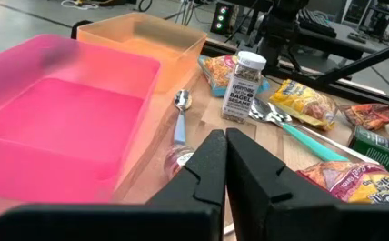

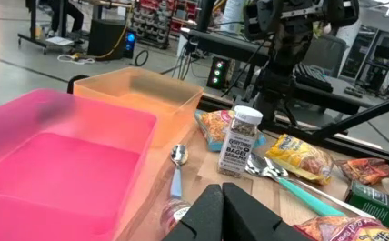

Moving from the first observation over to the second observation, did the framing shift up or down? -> up
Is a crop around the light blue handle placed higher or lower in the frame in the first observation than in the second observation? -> higher
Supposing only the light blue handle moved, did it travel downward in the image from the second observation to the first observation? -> no
